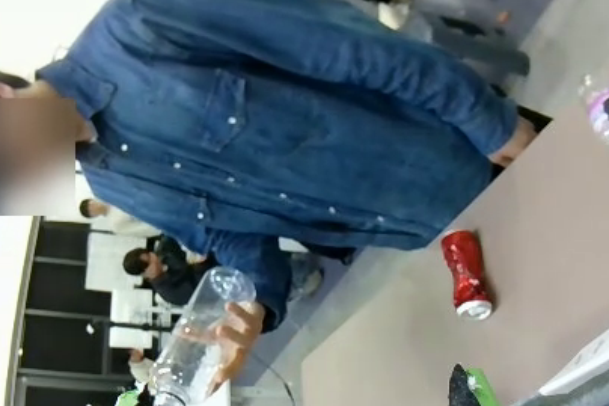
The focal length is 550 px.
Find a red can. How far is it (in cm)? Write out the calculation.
Location: (463, 273)
Edge pixels: (457, 230), (476, 318)
Size in pixels = √((476 - 457)² + (318 - 230)²) = 90 px
True size ≈ 13.3 cm
Depth = focal length · true size / size in pixels = 550 · 13.3 / 90 = 81.3 cm
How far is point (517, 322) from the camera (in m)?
0.697
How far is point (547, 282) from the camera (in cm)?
65.1
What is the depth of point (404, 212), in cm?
92.4
